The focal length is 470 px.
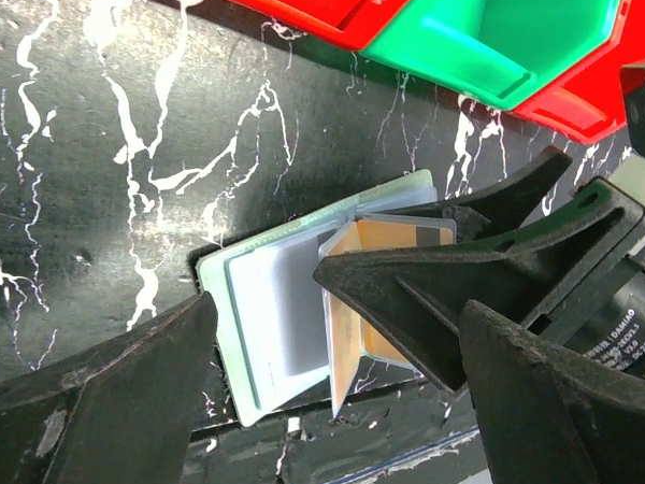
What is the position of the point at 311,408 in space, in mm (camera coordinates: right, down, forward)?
(-7, 106, 295)

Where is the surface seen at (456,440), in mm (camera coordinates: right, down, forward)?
(120, 177, 407)

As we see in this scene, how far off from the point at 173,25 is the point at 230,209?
0.080 m

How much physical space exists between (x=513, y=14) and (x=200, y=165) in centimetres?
20.2

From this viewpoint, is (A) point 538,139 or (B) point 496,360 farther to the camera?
(A) point 538,139

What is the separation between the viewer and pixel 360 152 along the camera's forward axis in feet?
0.848

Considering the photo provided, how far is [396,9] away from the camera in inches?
7.30

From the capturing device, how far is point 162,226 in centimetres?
20.4

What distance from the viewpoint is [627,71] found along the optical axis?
183 mm

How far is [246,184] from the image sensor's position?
22.3cm

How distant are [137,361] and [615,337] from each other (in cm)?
18.5

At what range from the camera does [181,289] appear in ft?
0.712

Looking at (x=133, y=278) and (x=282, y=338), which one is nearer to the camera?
(x=133, y=278)

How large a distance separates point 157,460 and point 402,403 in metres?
0.275

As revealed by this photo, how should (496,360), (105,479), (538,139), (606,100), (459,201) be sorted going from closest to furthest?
(105,479) < (496,360) < (459,201) < (606,100) < (538,139)

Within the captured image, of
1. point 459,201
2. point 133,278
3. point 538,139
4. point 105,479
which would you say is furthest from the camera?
point 538,139

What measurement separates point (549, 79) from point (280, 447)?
0.269 metres

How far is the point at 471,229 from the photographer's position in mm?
244

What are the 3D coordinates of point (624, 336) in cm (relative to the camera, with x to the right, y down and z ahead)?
(12.5, 3.9, 18.6)

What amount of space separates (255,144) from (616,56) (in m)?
0.283

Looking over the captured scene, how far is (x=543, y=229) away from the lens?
16.5 cm

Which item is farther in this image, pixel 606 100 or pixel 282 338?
pixel 606 100

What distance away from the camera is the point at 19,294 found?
179 millimetres
